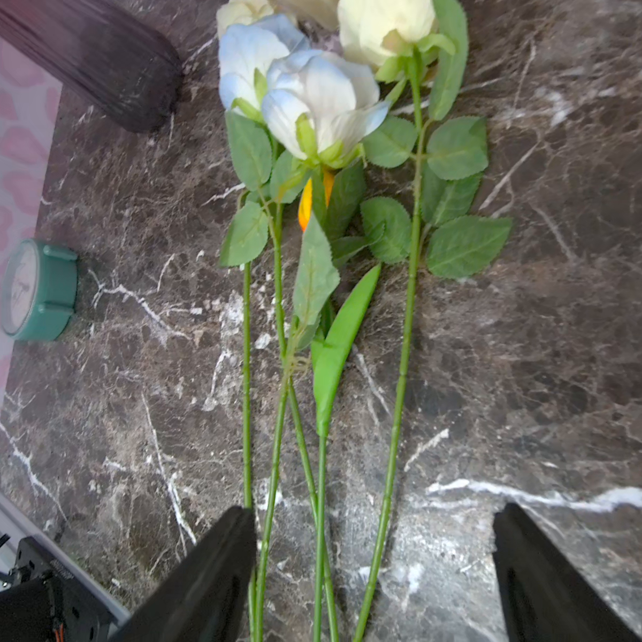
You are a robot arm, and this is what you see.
In tool terms, how much left/right and up/down until the tool tip points at the bluish-white rose at (323, 108)? (in m) Return JSON. Positive means right and down.
=> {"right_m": -0.028, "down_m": -0.099}
how do i move the hand so it points straight at the white rose at (383, 28), left/right and up/down
(in m) Return JSON. Count right and down as positive.
=> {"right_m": 0.008, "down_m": -0.138}
How far ahead of your fingertips is the bluish-white rose at (323, 108), counting only the way the gripper faces? (in m) Return JSON.
=> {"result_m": 0.183}
How far does the hand have to reach forward to get level with the white rose at (383, 28)? (in m) Return JSON.
=> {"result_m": 0.199}
